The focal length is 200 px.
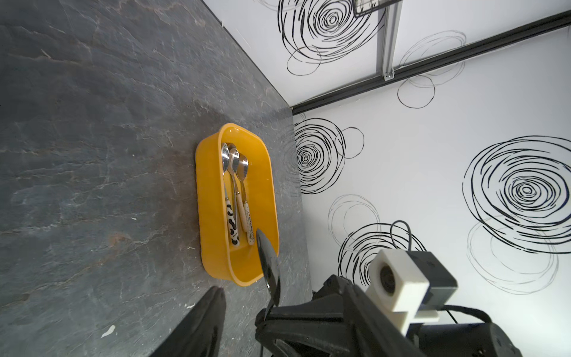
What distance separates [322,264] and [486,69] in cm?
83.7

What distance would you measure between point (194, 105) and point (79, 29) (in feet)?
0.50

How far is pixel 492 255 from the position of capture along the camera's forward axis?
0.59m

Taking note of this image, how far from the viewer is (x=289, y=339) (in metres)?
0.15

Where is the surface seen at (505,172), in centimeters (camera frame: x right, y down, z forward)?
(66.5, -2.3, 59.8)

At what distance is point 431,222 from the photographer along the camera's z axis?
0.66 metres

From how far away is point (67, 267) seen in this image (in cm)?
17.8

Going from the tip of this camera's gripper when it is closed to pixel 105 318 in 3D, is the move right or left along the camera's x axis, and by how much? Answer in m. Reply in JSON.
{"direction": "left", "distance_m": 0.176}

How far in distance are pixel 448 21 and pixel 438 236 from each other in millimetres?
604

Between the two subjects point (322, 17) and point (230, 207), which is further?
point (322, 17)

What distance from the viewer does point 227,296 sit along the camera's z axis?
13.78 inches

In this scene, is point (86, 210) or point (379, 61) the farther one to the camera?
point (379, 61)

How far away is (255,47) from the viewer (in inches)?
23.12

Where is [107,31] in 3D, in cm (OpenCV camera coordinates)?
(-21.2, -16.9, 24.0)

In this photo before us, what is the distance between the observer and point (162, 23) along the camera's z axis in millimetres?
315

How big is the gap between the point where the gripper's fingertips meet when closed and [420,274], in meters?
0.10

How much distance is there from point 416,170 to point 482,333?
2.063 feet

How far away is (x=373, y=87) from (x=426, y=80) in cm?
17.4

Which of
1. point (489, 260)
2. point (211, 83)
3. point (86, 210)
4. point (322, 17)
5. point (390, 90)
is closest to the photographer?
point (86, 210)

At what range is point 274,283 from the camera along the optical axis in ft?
0.46

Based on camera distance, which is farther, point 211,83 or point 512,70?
point 512,70

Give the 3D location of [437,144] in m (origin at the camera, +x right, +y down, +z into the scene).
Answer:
(0.524, -0.115, 0.679)

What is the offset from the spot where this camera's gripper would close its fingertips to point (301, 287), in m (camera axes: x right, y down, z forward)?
(0.059, 0.277, 0.556)

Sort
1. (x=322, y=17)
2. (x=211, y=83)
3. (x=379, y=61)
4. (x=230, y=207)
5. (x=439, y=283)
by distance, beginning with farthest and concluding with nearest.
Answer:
(x=379, y=61) > (x=322, y=17) > (x=211, y=83) > (x=230, y=207) > (x=439, y=283)

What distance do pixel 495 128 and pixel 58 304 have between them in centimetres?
99.4

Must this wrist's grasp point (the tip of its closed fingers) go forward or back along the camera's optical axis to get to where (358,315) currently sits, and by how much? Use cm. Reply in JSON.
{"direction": "back", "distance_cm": 1.8}

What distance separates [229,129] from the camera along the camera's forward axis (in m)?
0.34
